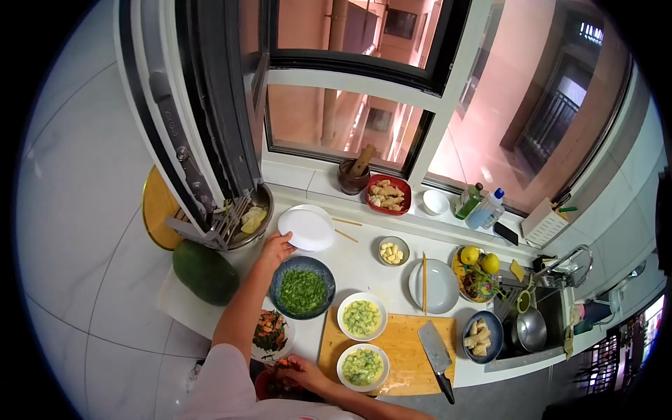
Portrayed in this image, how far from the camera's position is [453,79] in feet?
1.491

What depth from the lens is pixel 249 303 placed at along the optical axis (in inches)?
16.06

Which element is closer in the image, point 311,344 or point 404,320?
point 311,344

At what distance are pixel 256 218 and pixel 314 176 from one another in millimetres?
291

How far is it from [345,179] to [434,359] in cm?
69.8

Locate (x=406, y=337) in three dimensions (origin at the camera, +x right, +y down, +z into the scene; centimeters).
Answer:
(19.0, 36.7, 58.5)

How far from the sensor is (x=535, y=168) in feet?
3.987

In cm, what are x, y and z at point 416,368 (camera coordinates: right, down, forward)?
(21.9, 46.2, 52.4)

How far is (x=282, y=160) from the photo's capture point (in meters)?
0.860

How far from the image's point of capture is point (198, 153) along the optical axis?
138 millimetres

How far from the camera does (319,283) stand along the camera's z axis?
644mm

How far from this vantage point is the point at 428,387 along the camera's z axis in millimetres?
490

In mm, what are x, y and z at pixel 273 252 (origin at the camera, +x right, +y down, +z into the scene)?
(-194, 86, 554)

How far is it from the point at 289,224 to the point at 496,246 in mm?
860

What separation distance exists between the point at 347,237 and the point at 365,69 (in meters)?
0.581

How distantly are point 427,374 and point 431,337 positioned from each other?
133 mm

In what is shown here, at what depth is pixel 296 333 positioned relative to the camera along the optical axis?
550 mm

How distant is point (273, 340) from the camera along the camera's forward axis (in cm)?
54.2

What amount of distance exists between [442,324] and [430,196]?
0.474 m
